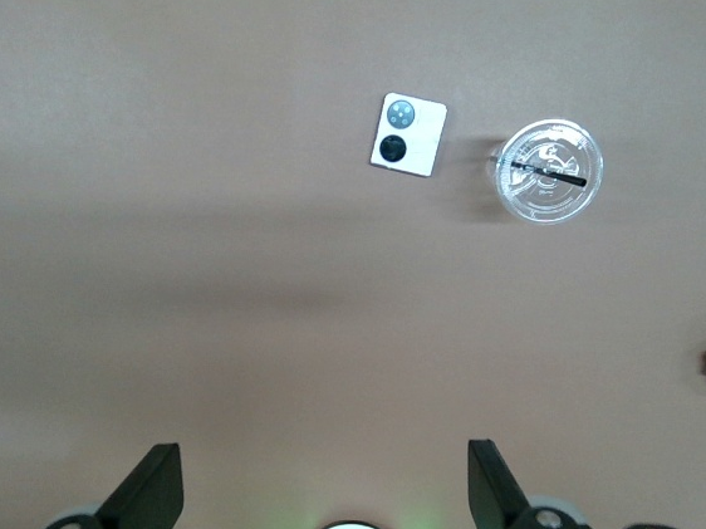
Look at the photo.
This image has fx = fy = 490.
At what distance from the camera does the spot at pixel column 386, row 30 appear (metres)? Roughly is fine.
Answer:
roughly 0.56 m
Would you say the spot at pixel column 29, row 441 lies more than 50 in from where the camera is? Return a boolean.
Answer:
false
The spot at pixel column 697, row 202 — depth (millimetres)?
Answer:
roughly 581 mm
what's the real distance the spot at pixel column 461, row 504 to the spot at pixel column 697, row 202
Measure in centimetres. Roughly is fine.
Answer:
roughly 51 cm
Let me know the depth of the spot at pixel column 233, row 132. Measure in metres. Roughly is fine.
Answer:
roughly 0.60 m
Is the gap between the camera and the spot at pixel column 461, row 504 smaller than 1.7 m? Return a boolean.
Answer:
true
